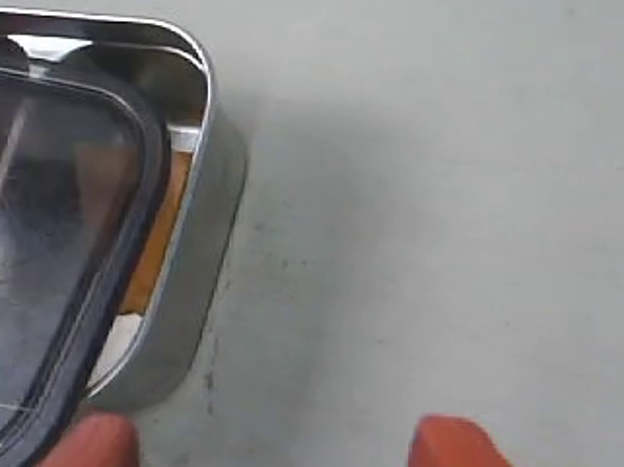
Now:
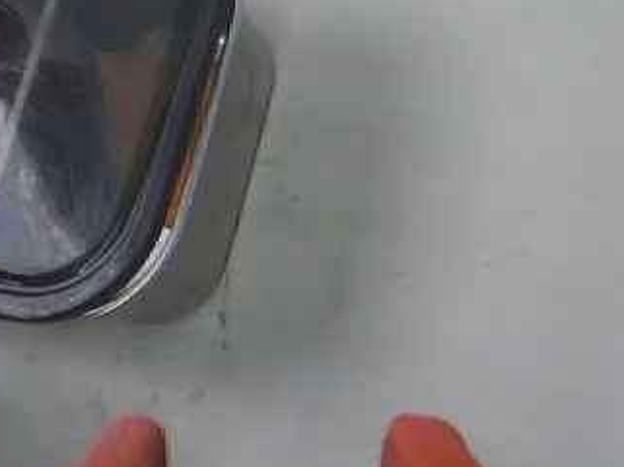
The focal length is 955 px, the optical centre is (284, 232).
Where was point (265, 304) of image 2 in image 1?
[251, 370]
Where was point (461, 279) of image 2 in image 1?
[443, 348]
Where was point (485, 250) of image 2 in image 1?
[465, 320]
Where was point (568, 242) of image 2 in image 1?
[546, 313]
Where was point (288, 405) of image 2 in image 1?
out of view
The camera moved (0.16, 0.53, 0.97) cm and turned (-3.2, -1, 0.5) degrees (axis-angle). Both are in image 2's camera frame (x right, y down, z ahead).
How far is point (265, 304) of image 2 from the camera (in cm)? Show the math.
In image 1: (251, 370)
Lens distortion: small
With the camera's turn undone = (251, 370) rotated by (3.2, 1, -0.5) degrees = (269, 316)
Disparity in y = 316 - 304 = 12 px
Pixels from centre = 316 - 232 = 84 px
Depth = (focal length * move down - pixels from centre * move ahead) / disparity = (955 * 0.53 - 84 * 0.97) / 12 = (506.15 - 81.48) / 12 = 424.67 / 12 = 35.4 cm
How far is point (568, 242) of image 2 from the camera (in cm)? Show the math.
In image 1: (546, 313)
Lens distortion: small
With the camera's turn undone = (546, 313) rotated by (3.2, 1, -0.5) degrees = (564, 257)
Disparity in y = 257 - 242 = 15 px
Pixels from centre = 257 - 232 = 25 px
Depth = (focal length * move down - pixels from centre * move ahead) / disparity = (955 * 0.53 - 25 * 0.97) / 15 = (506.15 - 24.25) / 15 = 481.9 / 15 = 32.1 cm
